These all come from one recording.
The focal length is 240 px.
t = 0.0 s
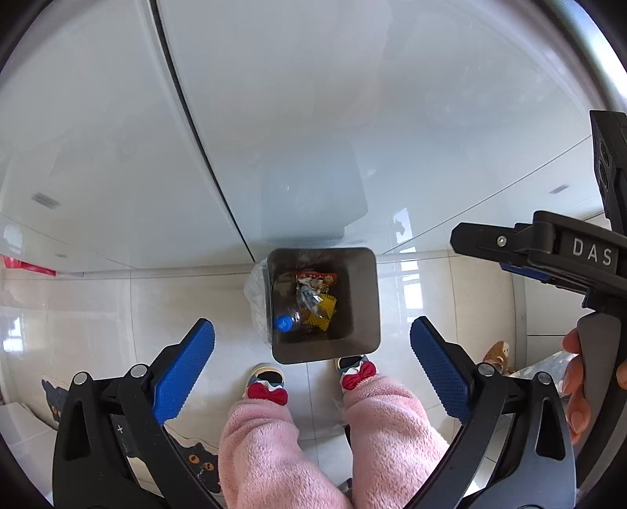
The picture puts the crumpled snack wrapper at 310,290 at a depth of 48.3 cm.
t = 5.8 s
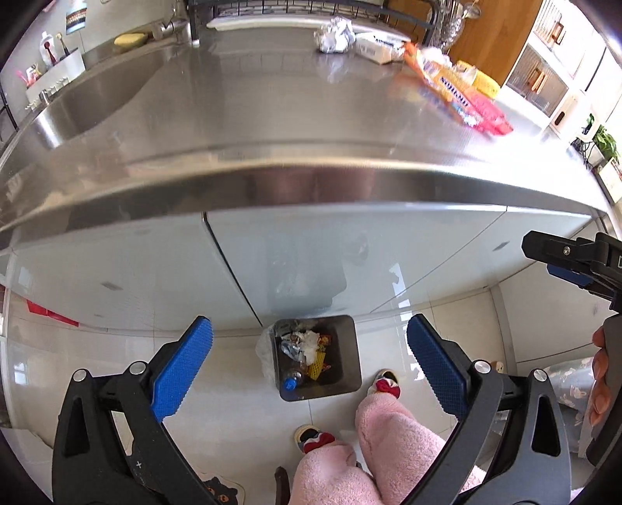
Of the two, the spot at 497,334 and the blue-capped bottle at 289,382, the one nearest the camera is the blue-capped bottle at 289,382.
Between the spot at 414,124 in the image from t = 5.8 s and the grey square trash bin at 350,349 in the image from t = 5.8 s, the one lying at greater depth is the grey square trash bin at 350,349 in the image from t = 5.8 s.
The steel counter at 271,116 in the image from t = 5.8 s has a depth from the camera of 14.3 cm.
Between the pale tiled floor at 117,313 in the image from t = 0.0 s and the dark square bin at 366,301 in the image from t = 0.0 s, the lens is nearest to the dark square bin.
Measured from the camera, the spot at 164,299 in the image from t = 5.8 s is 38.6 cm away.
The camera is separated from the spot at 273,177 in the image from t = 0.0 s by 21.5 cm.
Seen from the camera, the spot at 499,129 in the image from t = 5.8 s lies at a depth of 18.7 cm.
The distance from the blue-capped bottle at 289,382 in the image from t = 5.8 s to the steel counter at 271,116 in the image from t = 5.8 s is 58.6 cm.
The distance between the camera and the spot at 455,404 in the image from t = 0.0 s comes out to 6.3 cm.
